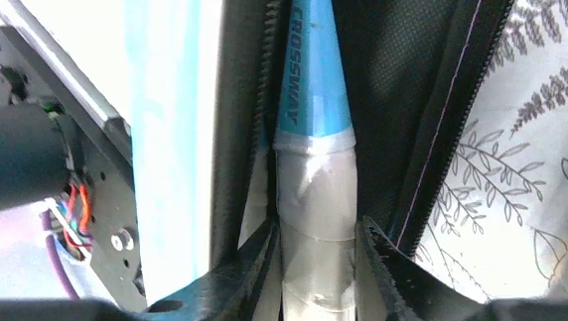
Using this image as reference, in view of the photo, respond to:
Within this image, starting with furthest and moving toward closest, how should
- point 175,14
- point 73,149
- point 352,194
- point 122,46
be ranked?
point 73,149 → point 122,46 → point 352,194 → point 175,14

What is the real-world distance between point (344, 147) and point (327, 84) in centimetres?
1.8

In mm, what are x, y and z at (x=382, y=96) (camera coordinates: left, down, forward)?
(-32, -21, 136)

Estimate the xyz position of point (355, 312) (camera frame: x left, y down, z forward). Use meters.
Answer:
(-0.023, 0.048, 0.132)

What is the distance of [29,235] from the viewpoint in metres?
0.405

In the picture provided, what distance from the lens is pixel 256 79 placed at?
10.9 cm

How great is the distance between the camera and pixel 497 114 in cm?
12.5

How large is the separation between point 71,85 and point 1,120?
4.5cm

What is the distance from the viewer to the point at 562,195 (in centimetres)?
11.8

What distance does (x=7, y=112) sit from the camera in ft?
0.881

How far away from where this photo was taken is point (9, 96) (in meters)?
0.316

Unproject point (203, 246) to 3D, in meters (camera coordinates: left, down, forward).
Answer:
(0.021, 0.023, 0.116)

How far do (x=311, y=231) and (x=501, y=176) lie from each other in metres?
0.062

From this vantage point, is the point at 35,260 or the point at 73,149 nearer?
the point at 73,149

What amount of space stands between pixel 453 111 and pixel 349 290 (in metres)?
0.064

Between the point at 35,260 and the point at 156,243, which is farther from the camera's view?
the point at 35,260

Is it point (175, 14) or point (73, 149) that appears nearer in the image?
point (175, 14)

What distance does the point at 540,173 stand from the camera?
0.120m

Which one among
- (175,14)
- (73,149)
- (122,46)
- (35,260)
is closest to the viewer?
(175,14)

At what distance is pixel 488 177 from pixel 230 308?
0.095m

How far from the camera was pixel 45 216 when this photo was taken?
14.37 inches

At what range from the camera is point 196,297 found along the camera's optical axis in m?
0.080
